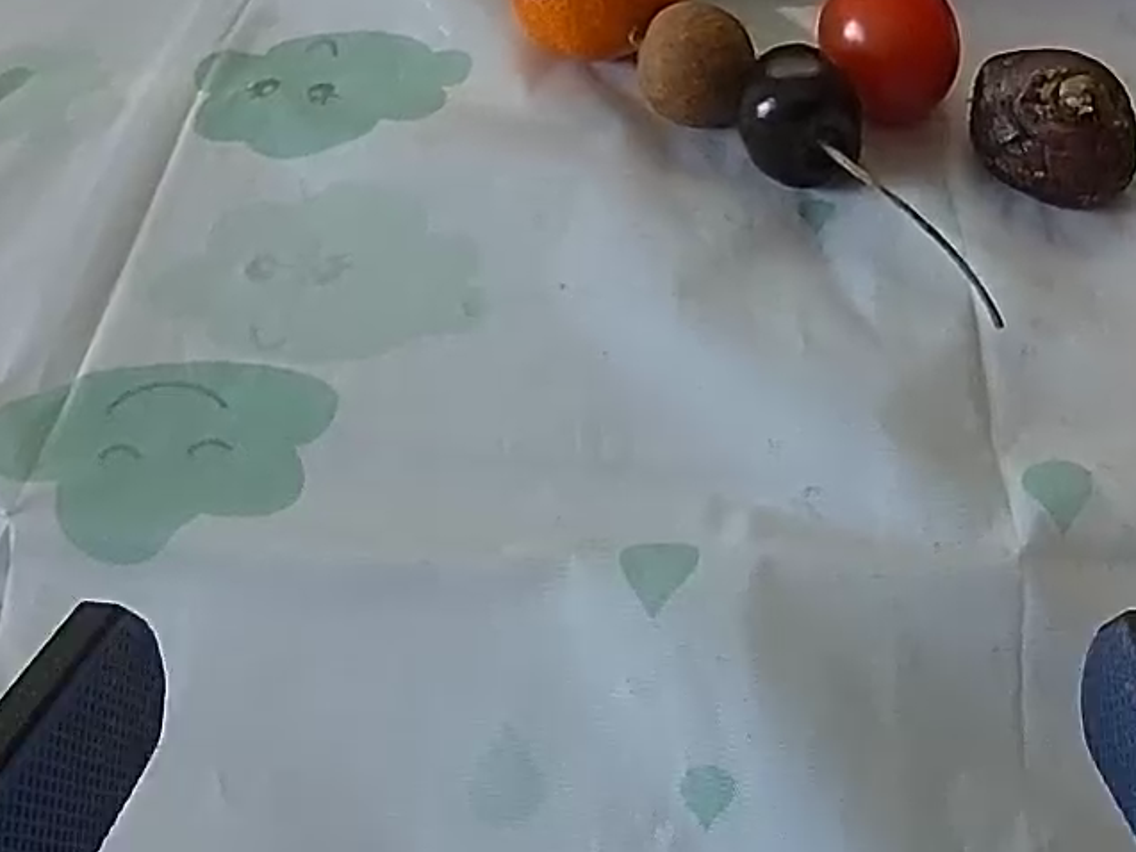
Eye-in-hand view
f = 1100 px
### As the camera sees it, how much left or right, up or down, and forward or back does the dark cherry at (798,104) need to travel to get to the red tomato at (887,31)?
0.020 meters right, 0.017 meters up and 0.009 meters forward

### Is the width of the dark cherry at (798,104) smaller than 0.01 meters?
nope

